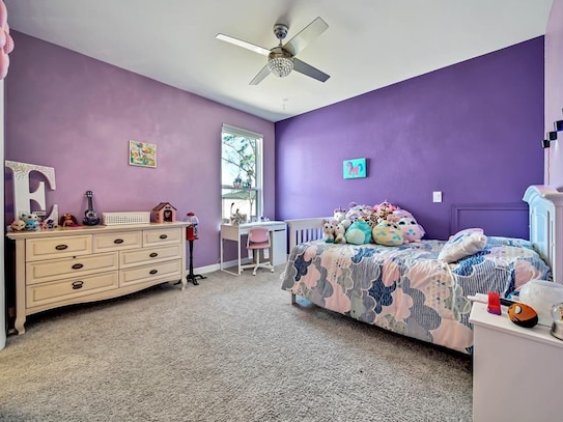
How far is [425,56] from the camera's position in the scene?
252 cm

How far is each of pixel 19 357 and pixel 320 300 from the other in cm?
211

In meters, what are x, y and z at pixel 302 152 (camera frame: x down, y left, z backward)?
(-0.97, -0.36, -4.27)

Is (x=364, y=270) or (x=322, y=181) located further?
(x=322, y=181)

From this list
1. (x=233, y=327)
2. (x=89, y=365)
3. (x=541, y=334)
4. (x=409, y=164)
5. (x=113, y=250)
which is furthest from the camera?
(x=409, y=164)

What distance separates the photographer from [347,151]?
3.65 m

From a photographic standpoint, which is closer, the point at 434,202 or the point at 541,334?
the point at 541,334

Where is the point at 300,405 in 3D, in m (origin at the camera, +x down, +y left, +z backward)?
(0.96, -0.10, -1.26)

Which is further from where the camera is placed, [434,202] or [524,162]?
[434,202]

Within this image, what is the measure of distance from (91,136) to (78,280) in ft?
4.82

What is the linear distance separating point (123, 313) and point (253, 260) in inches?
81.6

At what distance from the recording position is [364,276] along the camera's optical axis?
1.96 meters

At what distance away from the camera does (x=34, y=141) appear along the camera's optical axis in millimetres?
2469

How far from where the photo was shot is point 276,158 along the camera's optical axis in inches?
185

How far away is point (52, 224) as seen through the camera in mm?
2466

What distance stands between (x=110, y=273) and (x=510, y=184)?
12.9 feet

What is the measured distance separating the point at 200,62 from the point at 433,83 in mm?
2597

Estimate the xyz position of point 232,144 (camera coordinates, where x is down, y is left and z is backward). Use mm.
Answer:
(-1062, 762, -4151)

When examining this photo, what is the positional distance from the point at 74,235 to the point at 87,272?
1.12 ft

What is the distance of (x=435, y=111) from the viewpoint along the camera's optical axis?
111 inches

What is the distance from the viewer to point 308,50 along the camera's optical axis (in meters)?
2.48

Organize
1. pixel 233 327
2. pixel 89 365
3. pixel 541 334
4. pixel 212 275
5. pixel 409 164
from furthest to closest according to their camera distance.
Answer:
1. pixel 212 275
2. pixel 409 164
3. pixel 233 327
4. pixel 89 365
5. pixel 541 334

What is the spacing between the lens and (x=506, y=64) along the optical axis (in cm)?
236
